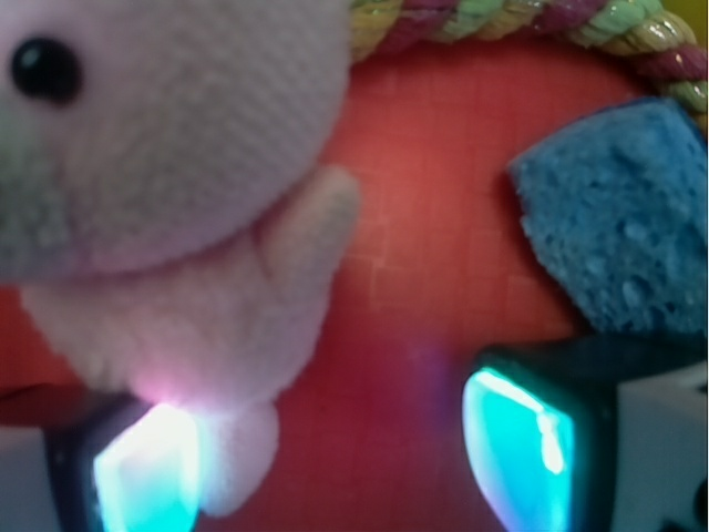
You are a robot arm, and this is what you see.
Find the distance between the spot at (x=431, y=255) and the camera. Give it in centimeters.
7.1 cm.
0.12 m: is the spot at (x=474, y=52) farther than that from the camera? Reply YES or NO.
NO.
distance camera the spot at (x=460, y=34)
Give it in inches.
2.5 in.
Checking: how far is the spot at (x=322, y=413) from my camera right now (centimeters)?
6.8 cm.
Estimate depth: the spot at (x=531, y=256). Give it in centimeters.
7.1 cm.
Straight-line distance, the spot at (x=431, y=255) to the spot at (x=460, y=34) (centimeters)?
4.1 cm.
